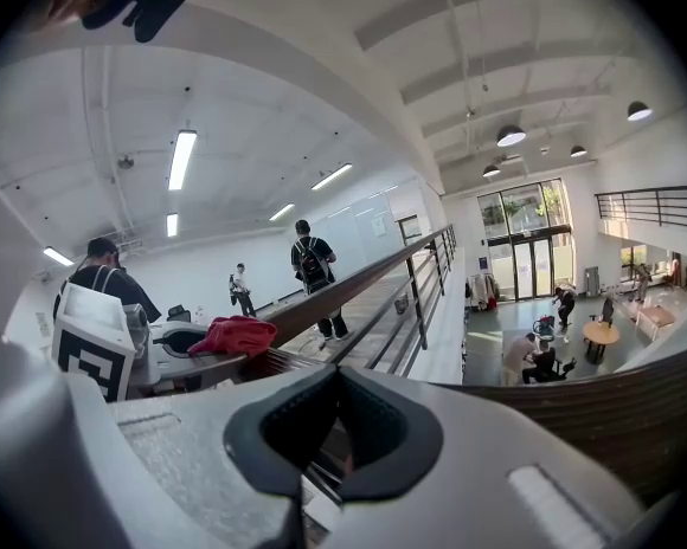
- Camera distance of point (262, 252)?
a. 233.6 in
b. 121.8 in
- a. 233.6 in
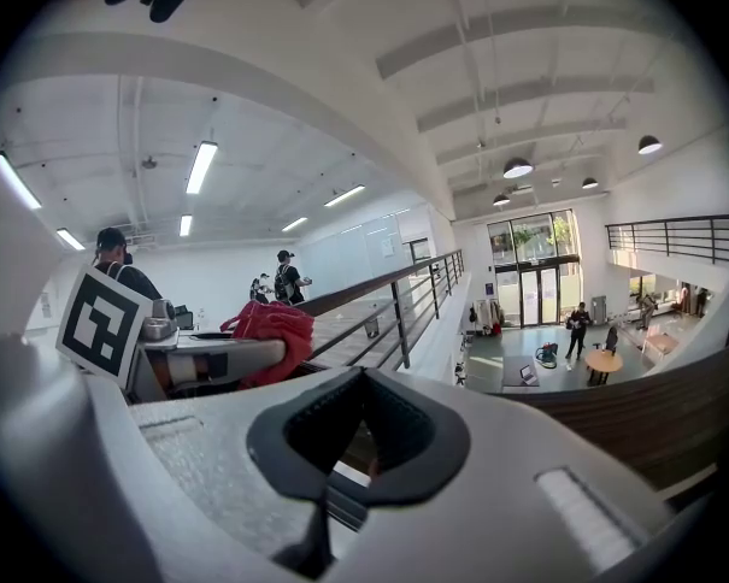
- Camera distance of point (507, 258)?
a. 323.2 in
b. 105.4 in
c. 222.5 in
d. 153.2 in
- c. 222.5 in
